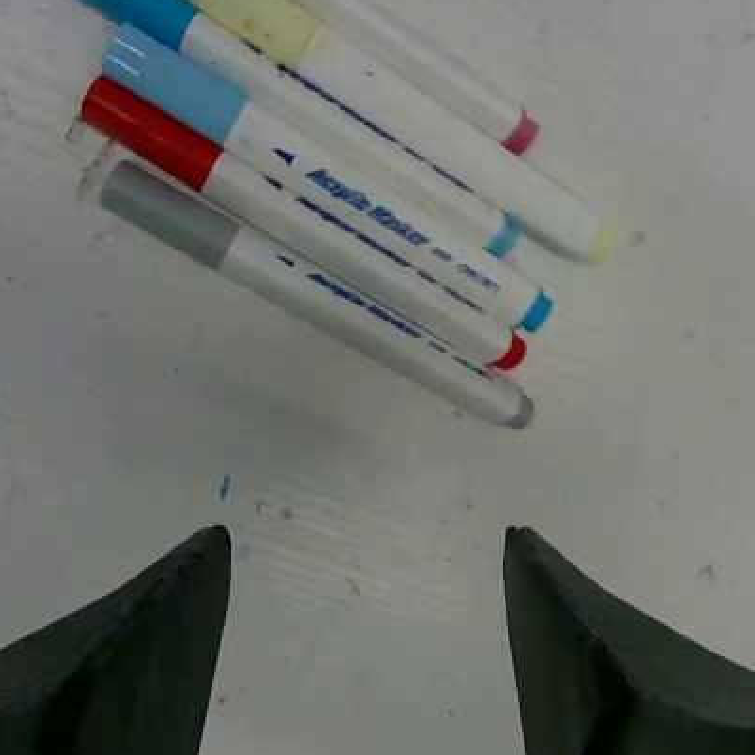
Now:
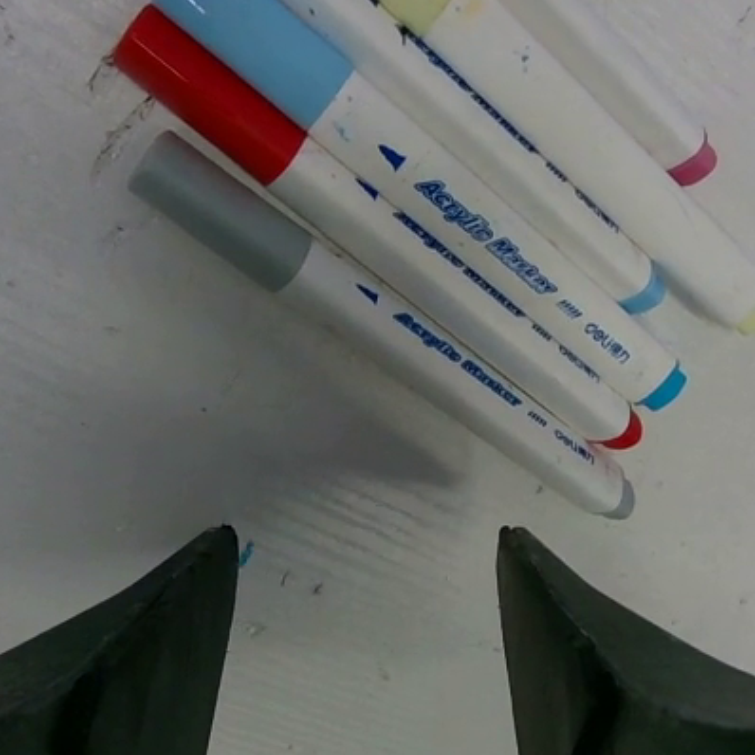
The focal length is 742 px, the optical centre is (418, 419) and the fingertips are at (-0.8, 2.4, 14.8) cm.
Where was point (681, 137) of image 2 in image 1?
[506, 116]
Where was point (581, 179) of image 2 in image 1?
[433, 157]
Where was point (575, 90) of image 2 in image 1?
[413, 92]
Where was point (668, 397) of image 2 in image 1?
[540, 319]
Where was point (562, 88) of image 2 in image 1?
[403, 92]
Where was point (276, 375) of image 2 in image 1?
[228, 335]
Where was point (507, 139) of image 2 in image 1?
[371, 134]
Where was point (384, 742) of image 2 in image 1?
[365, 654]
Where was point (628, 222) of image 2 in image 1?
[478, 185]
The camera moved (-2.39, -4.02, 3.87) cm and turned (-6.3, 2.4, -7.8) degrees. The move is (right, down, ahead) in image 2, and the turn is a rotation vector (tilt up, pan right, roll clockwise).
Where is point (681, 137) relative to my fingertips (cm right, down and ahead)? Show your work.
Match in image 1: (506, 116)
Lens distortion: small
Without the rotation = (506, 116) rotated by (6.3, -2.4, 7.8) degrees = (526, 32)
Parallax in x = 526 − 681 = -155 px
Pixels from centre = 526 − 418 = 108 px
Depth = (focal length × move right − pixels from centre × move ahead) / parallax = (742 × (-2.39) − 108 × 3.87) / (-155) = (-1773.38 − 417.96) / (-155) = -2191.34 / (-155) = 14.1 cm
Right of the camera = (x − centre x) × depth / focal length = (681 − 418) × 14.1 / 742 = 5.0 cm
Down from the camera = (y − centre y) × depth / focal length = (137 − 419) × 14.1 / 742 = -5.4 cm
From the fingertips = (right, down, depth) − fingertips = (5.0, -5.4, 14.1) − (-0.8, 2.4, 14.8) = (5.8, -7.8, -0.7) cm
Is that point where the fingertips would close? no
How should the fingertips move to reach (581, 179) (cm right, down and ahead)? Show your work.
Match in image 1: (433, 157)
Lens distortion: small
Without the rotation = (433, 157) rotated by (6.3, -2.4, 7.8) degrees = (445, 64)
Parallax in x = 445 − 581 = -136 px
Pixels from centre = 445 − 418 = 27 px
Depth = (focal length × move right − pixels from centre × move ahead) / parallax = (742 × (-2.39) − 27 × 3.87) / (-136) = (-1773.38 − 104.49) / (-136) = -1877.87 / (-136) = 13.8 cm
Right of the camera = (x − centre x) × depth / focal length = (581 − 418) × 13.8 / 742 = 3.0 cm
Down from the camera = (y − centre y) × depth / focal length = (179 − 419) × 13.8 / 742 = -4.5 cm
From the fingertips = (right, down, depth) − fingertips = (3.0, -4.5, 13.8) − (-0.8, 2.4, 14.8) = (3.8, -6.9, -1.0) cm
Is that point where the fingertips would close? no
